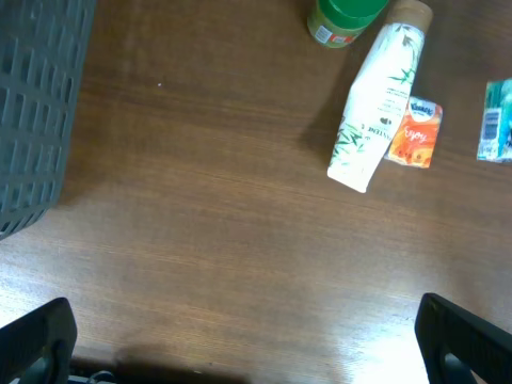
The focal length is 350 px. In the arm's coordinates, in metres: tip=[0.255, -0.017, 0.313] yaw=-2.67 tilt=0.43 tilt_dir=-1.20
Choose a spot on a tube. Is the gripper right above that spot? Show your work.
Tube: pixel (383, 81)
Going straight down, the gripper lands at: (236, 214)
Offset right in the picture: about 0.163 m
Offset up in the picture: about 0.153 m
Picture right, in the arm's axes = (cos(yaw), sin(yaw)) = (cos(-2.67), sin(-2.67)) = (-0.891, -0.454)
Picture up, in the arm's axes = (-sin(yaw), cos(yaw)) = (0.454, -0.891)
Move = offset right * picture right + offset up * picture up = 0.163 * (-0.891, -0.454) + 0.153 * (0.454, -0.891) = (-0.076, -0.210) m
Goal = tip + move = (0.255, -0.017) + (-0.076, -0.210) = (0.179, -0.227) m
Length of the move = sqrt((-0.076)^2 + (-0.210)^2) = 0.223 m
Lined up (within 0.02 m)? 0.223 >= 0.02, so no
